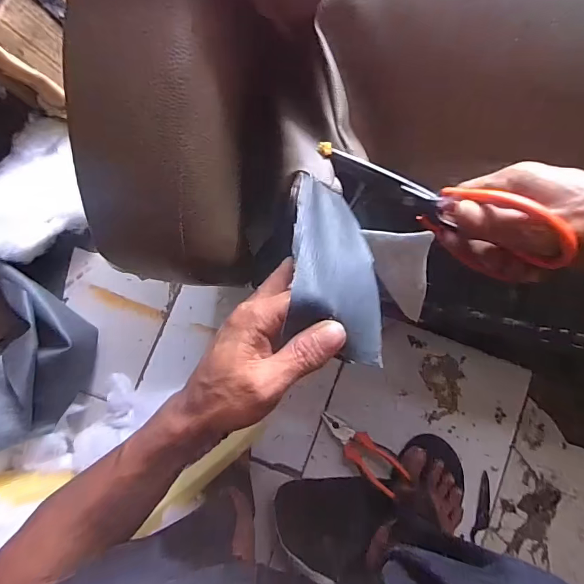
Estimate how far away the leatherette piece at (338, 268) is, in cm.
28.6
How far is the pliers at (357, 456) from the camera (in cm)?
62.6
